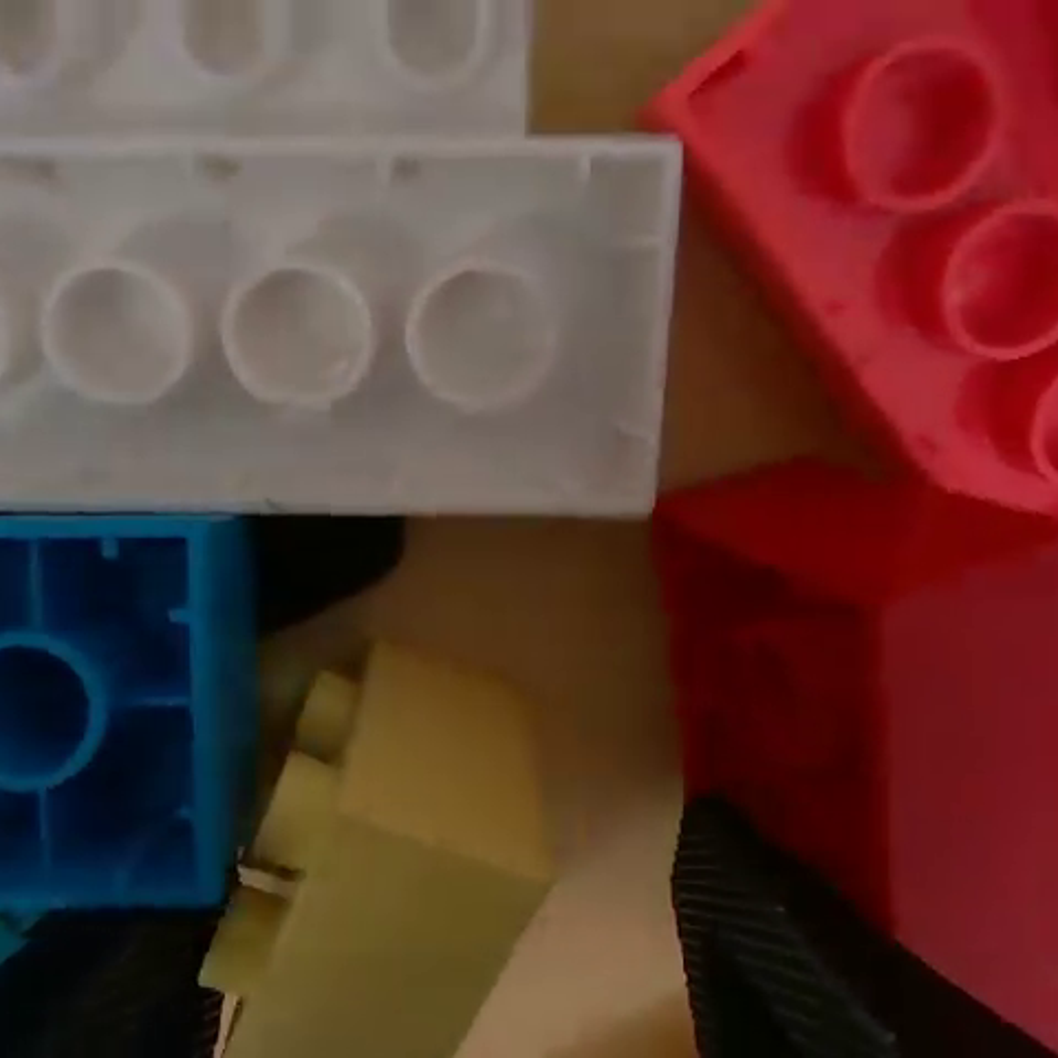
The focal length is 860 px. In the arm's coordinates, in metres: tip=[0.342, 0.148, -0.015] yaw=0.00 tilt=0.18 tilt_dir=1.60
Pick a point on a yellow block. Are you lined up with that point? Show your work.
Yellow block: pixel (413, 862)
Spot straight below the gripper: (459, 849)
Offset right in the picture ≈ -0.003 m
Offset up in the picture ≈ 0.015 m
Picture right, in the arm's axes = (cos(yaw), sin(yaw)) = (cos(0.00), sin(0.00)) = (1.000, 0.000)
Picture up, in the arm's axes = (-sin(yaw), cos(yaw)) = (0.000, 1.000)
Move = offset right · picture right + offset up · picture up = -0.003 · (1.000, 0.000) + 0.015 · (0.000, 1.000) = (-0.003, 0.015) m
Goal = tip + move = (0.342, 0.148) + (-0.003, 0.015) = (0.339, 0.163) m
Length of the move = √((-0.003)² + 0.015²) = 0.015 m
Lined up (within 0.02 m)? 0.015 < 0.02, so yes
